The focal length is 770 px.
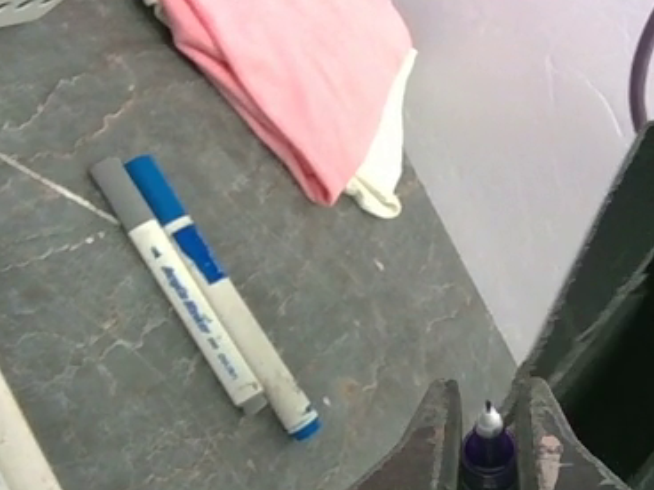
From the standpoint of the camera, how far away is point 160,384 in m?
0.319

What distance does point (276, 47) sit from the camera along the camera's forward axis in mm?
479

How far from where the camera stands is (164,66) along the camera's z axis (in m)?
0.435

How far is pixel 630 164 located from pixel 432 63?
515mm

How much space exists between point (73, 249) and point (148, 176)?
0.051 m

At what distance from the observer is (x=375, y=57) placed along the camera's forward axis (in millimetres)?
572

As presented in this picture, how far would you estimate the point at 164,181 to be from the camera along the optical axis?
36.2cm

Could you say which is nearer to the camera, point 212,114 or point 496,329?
point 212,114

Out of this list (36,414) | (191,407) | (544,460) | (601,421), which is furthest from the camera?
(191,407)

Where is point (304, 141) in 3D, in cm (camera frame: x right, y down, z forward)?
(-1.0, -6.0, 47.1)

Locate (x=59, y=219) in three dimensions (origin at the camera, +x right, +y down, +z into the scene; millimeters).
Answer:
(-99, -9, 325)

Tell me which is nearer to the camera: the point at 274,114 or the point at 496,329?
the point at 274,114

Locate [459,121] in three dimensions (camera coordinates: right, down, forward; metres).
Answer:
(0.118, -0.109, 0.675)

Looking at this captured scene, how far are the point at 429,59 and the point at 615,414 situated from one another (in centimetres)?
53.7

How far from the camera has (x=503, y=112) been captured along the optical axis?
0.656 meters

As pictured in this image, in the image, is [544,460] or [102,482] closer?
[544,460]

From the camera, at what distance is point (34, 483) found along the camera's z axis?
24.6cm

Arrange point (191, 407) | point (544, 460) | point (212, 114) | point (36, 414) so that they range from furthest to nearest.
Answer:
point (212, 114), point (191, 407), point (36, 414), point (544, 460)

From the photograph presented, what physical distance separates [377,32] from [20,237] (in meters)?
0.353

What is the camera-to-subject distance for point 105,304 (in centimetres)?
31.9

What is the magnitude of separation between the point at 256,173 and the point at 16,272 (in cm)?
17.9

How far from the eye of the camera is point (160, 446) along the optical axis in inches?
11.91

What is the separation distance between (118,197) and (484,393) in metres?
0.315
